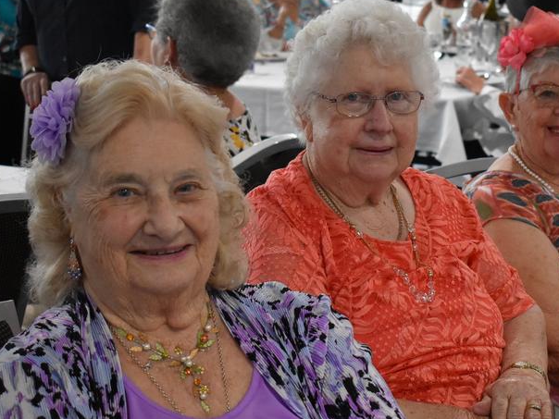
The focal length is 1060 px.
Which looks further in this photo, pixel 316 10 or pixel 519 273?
pixel 316 10

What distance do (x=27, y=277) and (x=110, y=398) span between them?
68cm

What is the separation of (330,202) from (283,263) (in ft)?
0.67

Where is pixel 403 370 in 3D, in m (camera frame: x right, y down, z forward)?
(0.21, 0.27, 1.80)

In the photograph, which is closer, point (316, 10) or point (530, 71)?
point (530, 71)

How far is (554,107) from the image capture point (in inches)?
89.0

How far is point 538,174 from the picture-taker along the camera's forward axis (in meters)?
2.27

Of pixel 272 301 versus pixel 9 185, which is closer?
pixel 272 301

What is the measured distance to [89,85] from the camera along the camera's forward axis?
142cm

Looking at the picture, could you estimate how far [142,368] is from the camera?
1.40 m

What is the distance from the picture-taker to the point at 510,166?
2.27 meters

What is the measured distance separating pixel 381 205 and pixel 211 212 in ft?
1.97

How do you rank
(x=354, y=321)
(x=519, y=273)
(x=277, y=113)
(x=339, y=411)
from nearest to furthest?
(x=339, y=411) < (x=354, y=321) < (x=519, y=273) < (x=277, y=113)

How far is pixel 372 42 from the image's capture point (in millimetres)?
1920

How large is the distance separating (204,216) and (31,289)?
10.5 inches

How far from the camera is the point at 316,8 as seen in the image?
23.3ft

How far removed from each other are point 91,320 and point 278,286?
32 centimetres

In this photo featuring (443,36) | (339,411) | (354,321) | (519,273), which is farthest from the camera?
(443,36)

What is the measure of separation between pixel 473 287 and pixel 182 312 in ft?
2.20

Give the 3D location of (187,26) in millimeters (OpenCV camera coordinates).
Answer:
(-236, -471, 2744)

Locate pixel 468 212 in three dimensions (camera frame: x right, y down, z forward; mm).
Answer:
(369, 5, 2054)

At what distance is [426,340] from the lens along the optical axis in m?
1.81

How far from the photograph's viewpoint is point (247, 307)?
1543 mm
